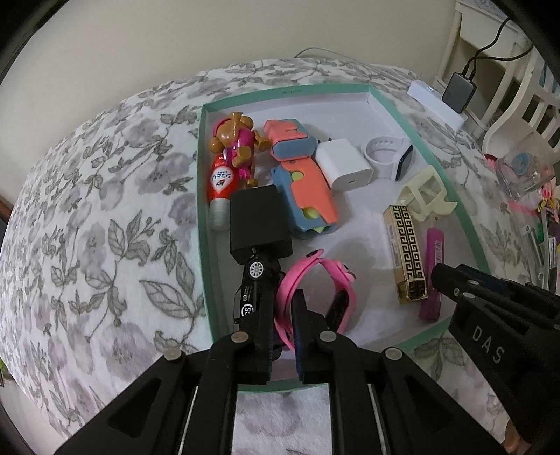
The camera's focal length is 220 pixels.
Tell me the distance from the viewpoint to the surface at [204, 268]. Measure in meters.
roughly 0.14 meters
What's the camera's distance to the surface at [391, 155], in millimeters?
roughly 201 millimeters
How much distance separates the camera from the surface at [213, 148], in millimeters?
roughly 182 millimeters
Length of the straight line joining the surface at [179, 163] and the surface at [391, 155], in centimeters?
roughly 24 centimeters
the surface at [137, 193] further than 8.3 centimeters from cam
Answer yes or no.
yes
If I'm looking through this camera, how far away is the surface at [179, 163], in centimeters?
roughly 22 centimeters
